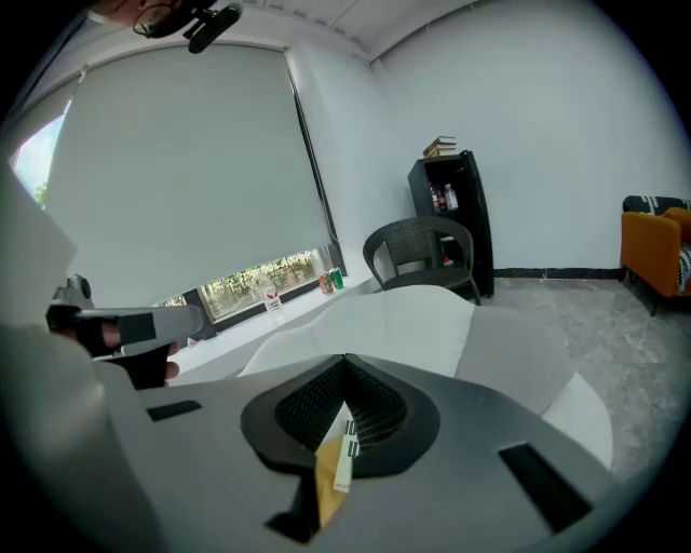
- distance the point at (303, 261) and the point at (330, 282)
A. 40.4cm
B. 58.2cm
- A
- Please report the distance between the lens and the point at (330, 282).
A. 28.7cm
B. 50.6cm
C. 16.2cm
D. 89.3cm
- D
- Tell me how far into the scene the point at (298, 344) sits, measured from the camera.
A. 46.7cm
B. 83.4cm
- A
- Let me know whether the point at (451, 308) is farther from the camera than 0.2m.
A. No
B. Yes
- B
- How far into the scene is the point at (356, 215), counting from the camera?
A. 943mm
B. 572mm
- A
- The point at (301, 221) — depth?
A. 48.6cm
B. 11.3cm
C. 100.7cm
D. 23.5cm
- C
